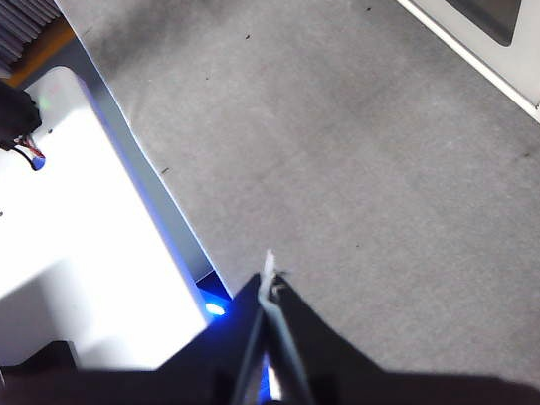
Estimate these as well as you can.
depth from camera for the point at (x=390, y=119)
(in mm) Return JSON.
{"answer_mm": 382}
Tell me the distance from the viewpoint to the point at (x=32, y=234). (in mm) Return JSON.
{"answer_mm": 472}
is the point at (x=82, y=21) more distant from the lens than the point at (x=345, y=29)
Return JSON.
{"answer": true}
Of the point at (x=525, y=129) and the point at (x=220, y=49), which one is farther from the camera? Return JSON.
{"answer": "point at (x=220, y=49)"}
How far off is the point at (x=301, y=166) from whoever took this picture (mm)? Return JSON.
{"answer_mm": 397}
